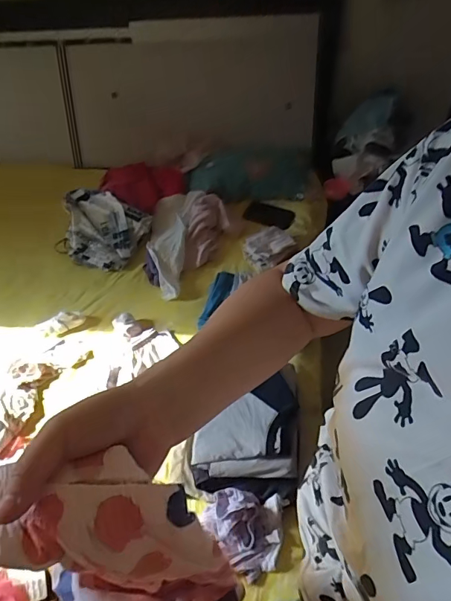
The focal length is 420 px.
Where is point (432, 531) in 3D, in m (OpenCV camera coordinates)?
(0.108, 0.121, 0.222)

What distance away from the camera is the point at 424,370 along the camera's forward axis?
24.0cm

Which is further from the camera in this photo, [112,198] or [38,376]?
[112,198]

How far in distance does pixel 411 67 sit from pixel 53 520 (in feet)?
6.24

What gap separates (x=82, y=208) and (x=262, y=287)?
1.10m

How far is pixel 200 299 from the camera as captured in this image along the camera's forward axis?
3.941 feet

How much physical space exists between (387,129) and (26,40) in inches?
50.33

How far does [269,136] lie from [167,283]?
0.63 meters

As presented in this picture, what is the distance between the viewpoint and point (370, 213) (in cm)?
31.8

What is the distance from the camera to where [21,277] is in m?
1.31

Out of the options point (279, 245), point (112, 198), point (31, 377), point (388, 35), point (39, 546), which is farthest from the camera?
point (388, 35)

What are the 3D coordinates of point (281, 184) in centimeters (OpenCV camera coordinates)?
(19.2, -39.8, 145.1)

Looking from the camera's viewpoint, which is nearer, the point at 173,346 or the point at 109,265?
the point at 173,346

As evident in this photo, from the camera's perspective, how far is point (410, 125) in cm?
155.7

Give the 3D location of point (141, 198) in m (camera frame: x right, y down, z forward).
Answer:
(-0.279, -0.341, 1.414)

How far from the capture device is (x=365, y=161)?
141.4cm

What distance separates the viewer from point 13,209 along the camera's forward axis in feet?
5.29

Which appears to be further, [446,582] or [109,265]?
[109,265]

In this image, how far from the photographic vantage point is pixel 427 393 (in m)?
0.24

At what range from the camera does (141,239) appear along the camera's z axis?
1.35 m

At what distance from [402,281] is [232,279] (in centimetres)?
90.4

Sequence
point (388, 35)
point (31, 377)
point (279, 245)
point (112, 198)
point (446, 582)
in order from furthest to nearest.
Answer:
point (388, 35) → point (112, 198) → point (279, 245) → point (31, 377) → point (446, 582)

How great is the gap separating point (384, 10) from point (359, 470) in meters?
1.72
